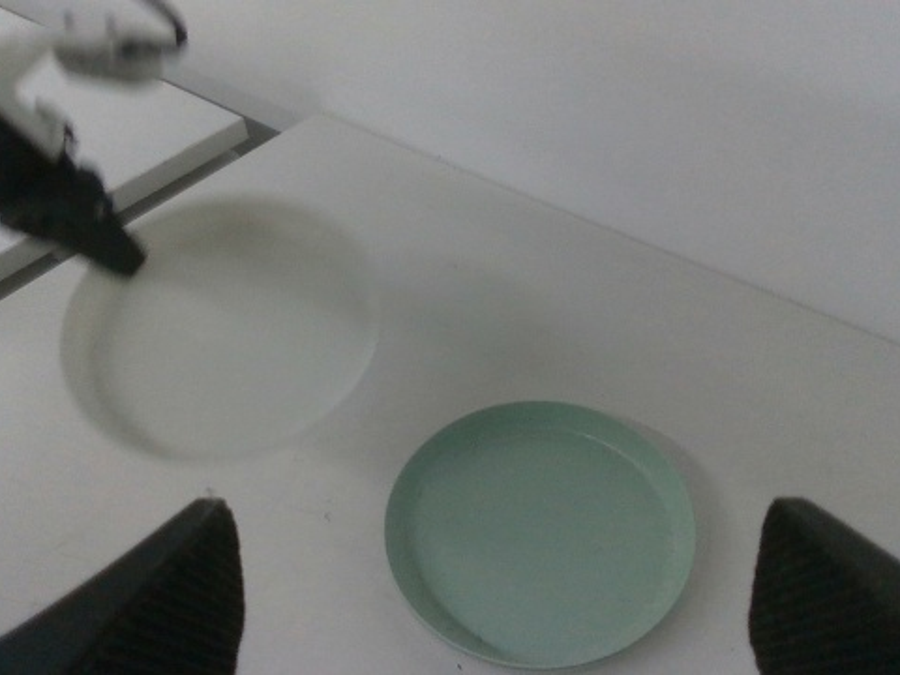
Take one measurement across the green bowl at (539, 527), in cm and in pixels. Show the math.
True size ≈ 18.6 cm
Edges: (387, 535), (694, 535)
Apparent size = 694 − 387 = 307 px
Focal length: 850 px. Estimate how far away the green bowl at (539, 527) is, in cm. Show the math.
Depth = focal length × true size ÷ apparent size = 850 × 18.6 ÷ 307 = 51.5 cm
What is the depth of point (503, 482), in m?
0.555
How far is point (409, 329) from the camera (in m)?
0.665
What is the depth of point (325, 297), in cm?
56.5
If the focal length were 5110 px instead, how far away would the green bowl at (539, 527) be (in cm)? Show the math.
Depth = focal length × true size ÷ apparent size = 5110 × 18.6 ÷ 307 = 309.6 cm
